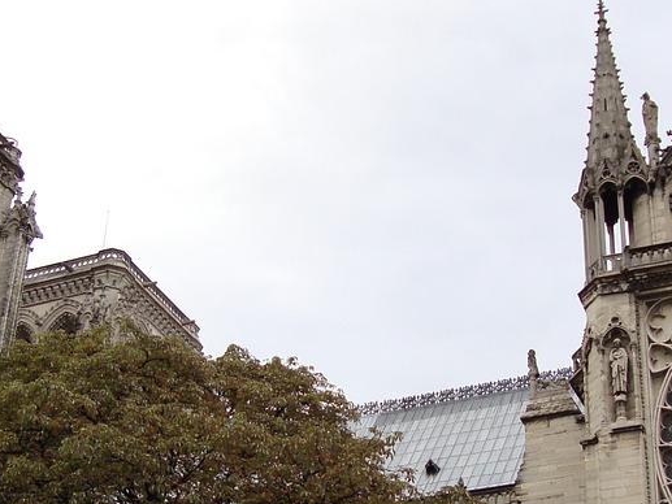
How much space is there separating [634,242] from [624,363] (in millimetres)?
4122

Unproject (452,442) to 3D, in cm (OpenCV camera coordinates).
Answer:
(423, 689, 5128)

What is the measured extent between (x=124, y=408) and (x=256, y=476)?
208 centimetres

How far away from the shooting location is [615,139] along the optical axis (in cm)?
3820

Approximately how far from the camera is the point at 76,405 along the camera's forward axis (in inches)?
785

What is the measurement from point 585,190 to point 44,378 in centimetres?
2028

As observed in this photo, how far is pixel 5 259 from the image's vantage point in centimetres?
5867

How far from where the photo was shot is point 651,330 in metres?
34.4

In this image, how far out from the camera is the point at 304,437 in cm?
1923

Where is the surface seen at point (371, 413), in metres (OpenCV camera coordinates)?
(1.36, 6.29, 55.11)

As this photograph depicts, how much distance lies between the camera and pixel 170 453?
1911 centimetres

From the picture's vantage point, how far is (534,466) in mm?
34273

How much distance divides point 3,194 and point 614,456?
36025mm

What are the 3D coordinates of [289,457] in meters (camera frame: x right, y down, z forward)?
(-0.64, 2.80, 19.21)

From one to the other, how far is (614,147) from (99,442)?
22795 millimetres

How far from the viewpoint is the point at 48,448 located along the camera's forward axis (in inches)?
780

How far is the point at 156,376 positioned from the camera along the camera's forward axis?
70.4 ft
